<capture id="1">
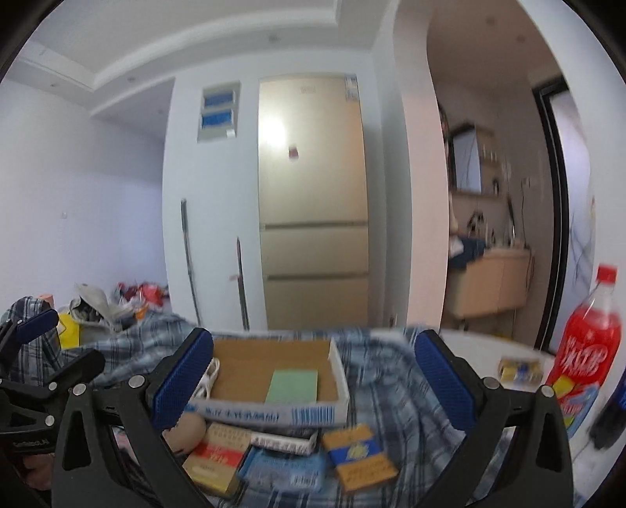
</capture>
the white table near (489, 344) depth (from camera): 39cm
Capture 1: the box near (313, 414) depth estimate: 23cm
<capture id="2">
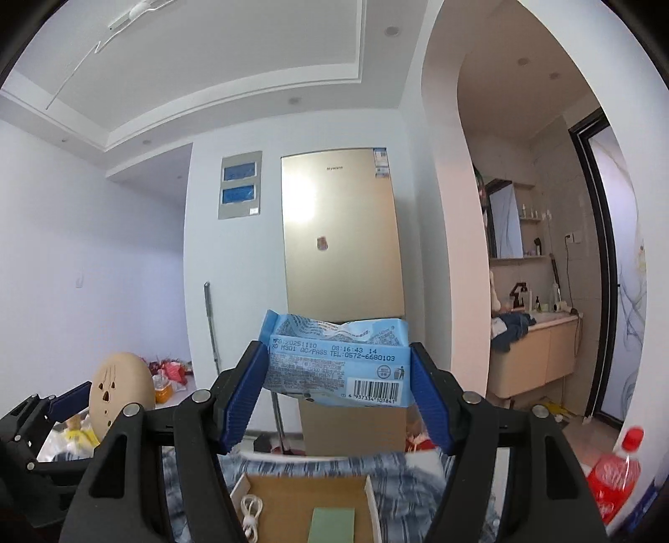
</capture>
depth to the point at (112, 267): 206cm
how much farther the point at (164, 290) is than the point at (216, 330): 126cm
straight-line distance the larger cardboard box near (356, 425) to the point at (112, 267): 287cm
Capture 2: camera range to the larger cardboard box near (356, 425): 110cm
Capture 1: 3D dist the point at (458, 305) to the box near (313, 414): 137cm
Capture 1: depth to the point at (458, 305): 126cm
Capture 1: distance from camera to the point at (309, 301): 117cm
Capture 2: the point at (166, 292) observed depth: 296cm
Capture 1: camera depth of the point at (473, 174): 155cm
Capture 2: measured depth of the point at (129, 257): 233cm
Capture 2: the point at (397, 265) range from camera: 112cm
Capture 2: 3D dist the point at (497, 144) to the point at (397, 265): 158cm
